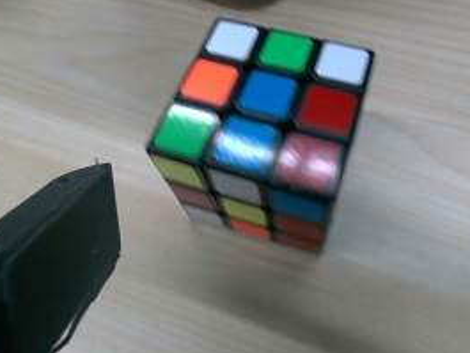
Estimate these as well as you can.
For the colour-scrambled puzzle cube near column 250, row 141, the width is 2.1 in.
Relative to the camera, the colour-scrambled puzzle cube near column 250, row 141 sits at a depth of 4.3 in.
